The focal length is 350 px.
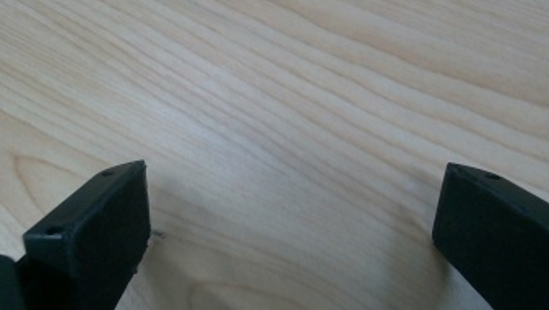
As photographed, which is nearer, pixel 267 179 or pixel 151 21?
pixel 267 179

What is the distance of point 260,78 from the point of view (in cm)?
13.4

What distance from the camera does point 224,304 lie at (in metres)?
0.094

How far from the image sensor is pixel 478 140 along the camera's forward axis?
122mm

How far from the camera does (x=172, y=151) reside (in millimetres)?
117

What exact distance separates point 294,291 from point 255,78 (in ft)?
0.254

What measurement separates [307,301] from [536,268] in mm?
52

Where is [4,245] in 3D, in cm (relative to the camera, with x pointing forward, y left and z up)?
(10.0, 8.1, -2.7)

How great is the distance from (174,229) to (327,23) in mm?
104

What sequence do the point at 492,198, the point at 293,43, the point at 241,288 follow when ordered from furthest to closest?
the point at 293,43
the point at 241,288
the point at 492,198

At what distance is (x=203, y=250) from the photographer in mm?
101

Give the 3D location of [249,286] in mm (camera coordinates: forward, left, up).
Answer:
(97, 7, -36)

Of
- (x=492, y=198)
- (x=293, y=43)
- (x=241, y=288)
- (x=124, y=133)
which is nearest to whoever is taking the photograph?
(x=492, y=198)

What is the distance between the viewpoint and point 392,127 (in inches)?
4.89

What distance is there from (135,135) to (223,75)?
40 millimetres

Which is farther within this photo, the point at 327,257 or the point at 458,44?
the point at 458,44

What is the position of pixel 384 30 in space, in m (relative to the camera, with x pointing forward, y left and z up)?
(0.149, -0.045, 0.051)

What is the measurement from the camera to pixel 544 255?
63 mm

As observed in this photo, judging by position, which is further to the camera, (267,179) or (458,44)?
(458,44)

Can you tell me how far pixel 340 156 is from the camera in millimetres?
118

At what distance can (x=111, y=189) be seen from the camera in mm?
72

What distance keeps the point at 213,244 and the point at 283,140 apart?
4.2 centimetres

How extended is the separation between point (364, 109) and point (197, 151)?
2.39 inches
